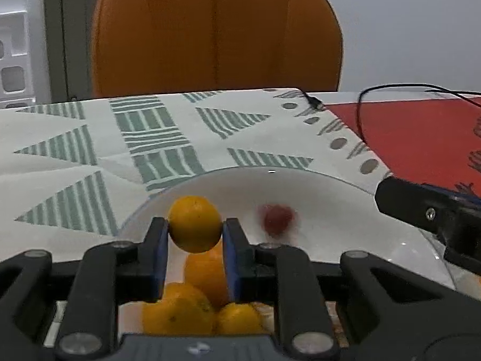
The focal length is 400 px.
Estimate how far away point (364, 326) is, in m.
0.071
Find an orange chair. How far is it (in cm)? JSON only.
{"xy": [214, 23], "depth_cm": 71.5}
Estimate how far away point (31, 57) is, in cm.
151.9
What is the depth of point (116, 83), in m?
0.584
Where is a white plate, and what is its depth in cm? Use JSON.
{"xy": [334, 198], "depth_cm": 27.2}
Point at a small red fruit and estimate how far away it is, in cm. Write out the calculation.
Position in the image: (278, 219)
Endpoints: (259, 221), (295, 221)
Span in the image = 295 − 259 = 36 px
True span ≈ 2.6 cm
Depth = focal length × true span / span in the image = 400 × 2.6 / 36 = 28.9 cm
